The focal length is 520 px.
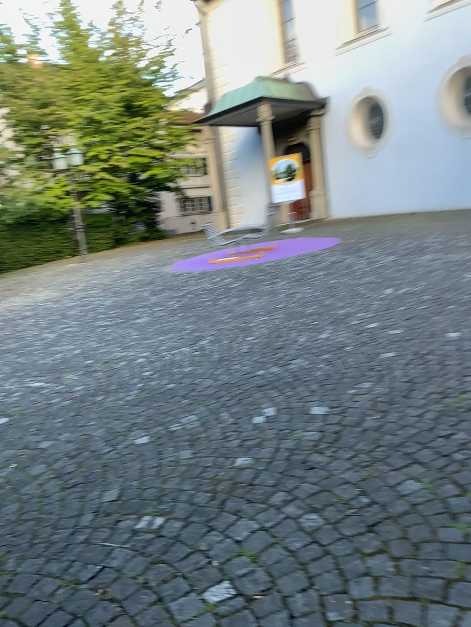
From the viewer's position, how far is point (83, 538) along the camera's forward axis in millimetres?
2217

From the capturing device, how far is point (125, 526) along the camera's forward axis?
2.24 meters

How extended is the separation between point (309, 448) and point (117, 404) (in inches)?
64.6

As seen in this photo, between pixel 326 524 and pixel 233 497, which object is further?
pixel 233 497

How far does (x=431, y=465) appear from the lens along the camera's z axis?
2252mm

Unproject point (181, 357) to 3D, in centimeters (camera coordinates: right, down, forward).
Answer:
(-46, 45, 454)

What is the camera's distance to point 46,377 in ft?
15.5

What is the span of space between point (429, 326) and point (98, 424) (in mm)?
2682

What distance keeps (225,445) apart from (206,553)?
34.8 inches

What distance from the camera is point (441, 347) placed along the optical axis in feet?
12.1

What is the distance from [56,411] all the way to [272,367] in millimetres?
1626

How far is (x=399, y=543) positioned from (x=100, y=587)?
1084 mm

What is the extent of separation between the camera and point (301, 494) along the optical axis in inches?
88.0

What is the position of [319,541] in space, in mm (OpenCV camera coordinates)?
(309, 859, 1905)

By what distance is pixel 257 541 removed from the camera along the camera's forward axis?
6.49 feet

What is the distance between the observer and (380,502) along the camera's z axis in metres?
2.07

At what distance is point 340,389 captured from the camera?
331 centimetres

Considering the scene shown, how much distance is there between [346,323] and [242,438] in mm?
2177

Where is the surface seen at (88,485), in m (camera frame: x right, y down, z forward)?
(-0.75, 0.92, 2.67)
